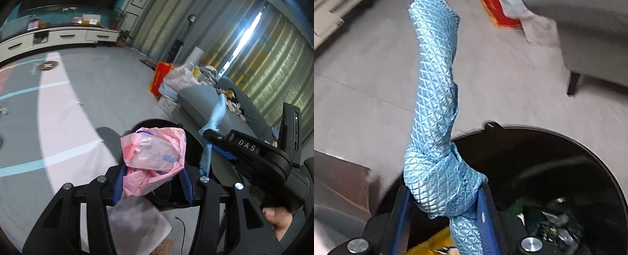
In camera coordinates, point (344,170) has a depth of 683 mm.
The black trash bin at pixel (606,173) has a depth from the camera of 189 mm.
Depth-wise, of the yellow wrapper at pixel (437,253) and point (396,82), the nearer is the yellow wrapper at pixel (437,253).
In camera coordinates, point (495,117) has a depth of 842 mm.
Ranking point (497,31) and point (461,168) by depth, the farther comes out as point (497,31).
